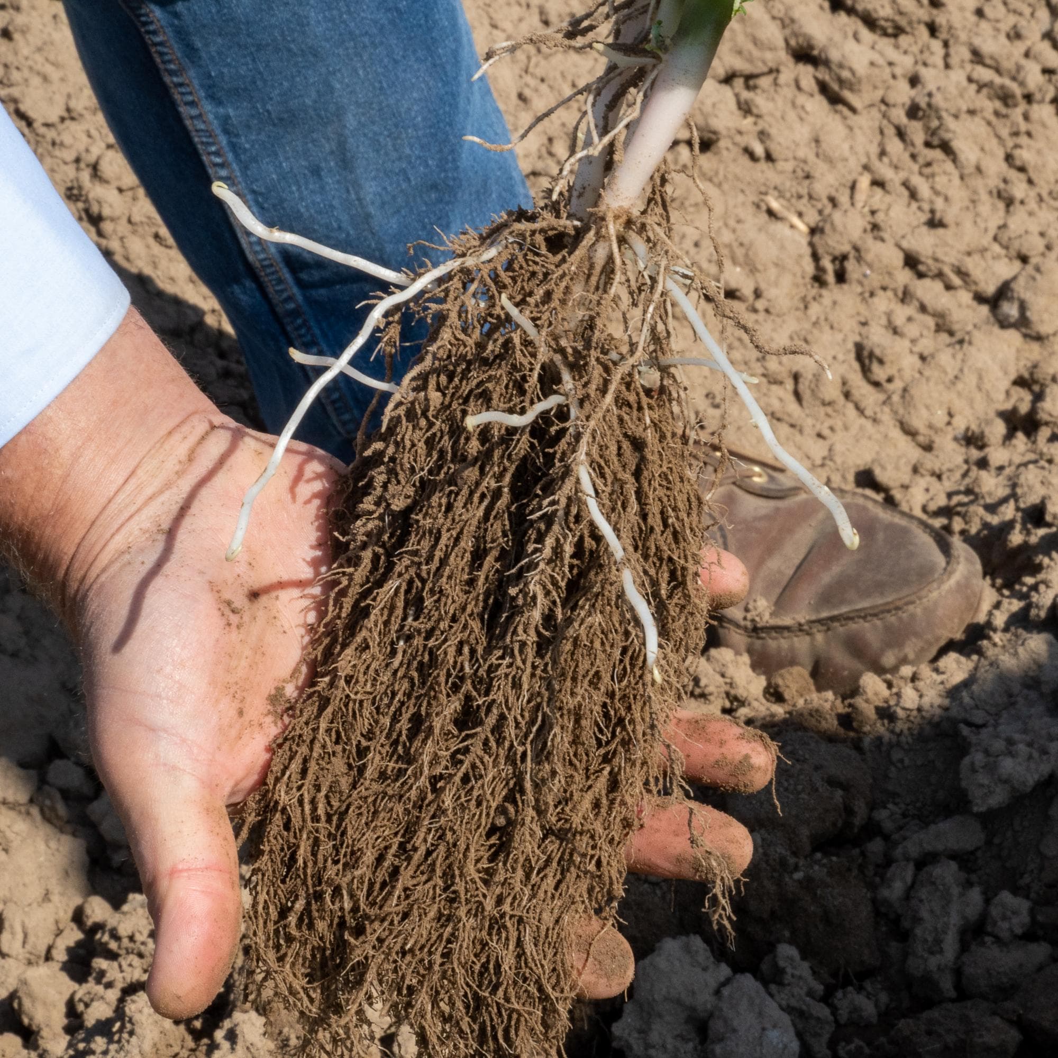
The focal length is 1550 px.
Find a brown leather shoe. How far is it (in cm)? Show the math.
Location: (836, 580)
Opposite edges: (711, 533), (963, 628)
Apparent span = √((963 − 711)² + (628 − 533)²) = 269 px
Physical span ≈ 11.0 cm
Distance from the camera = focal length × physical span ÷ apparent span = 1550 × 11.0 ÷ 269 = 63.4 cm
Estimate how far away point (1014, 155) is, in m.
0.737
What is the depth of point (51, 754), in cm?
60.9
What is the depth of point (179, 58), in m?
0.499
